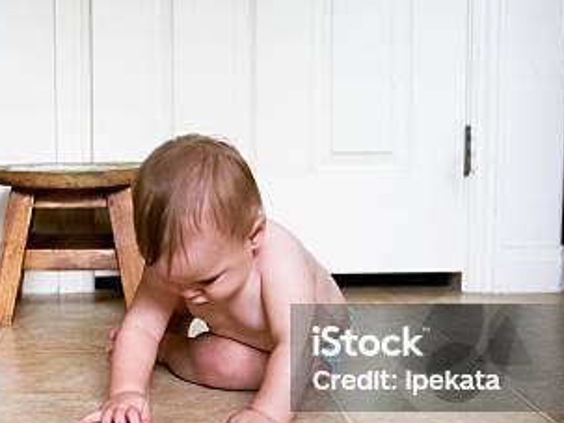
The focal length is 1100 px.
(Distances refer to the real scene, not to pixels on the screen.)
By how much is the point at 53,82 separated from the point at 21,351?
2.43 ft

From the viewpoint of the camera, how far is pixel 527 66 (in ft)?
7.84

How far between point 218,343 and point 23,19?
41.5 inches

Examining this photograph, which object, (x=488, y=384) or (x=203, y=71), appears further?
(x=203, y=71)

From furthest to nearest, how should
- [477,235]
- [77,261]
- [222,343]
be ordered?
[477,235], [77,261], [222,343]

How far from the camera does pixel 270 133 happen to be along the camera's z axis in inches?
91.6

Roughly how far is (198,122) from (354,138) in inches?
13.2

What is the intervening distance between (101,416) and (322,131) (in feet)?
3.77

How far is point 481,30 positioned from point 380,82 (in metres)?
0.24

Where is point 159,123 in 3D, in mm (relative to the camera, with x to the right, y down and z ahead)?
(-258, -184, 2301)

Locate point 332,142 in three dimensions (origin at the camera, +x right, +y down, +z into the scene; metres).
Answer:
(0.11, -0.15, 2.36)

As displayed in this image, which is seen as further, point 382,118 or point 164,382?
point 382,118

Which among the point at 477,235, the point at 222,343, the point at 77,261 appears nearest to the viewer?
the point at 222,343

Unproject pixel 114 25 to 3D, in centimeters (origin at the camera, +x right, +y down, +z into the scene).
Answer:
(-35, -39, 227)

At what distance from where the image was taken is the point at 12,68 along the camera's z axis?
2.28 m

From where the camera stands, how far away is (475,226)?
2405mm

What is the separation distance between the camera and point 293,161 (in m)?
2.34

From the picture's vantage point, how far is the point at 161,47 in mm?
2286

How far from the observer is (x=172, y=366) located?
5.31ft

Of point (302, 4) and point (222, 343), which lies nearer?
point (222, 343)

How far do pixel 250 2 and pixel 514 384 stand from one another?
1077 mm

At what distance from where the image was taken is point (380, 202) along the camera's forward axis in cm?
238

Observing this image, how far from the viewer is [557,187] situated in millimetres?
2424
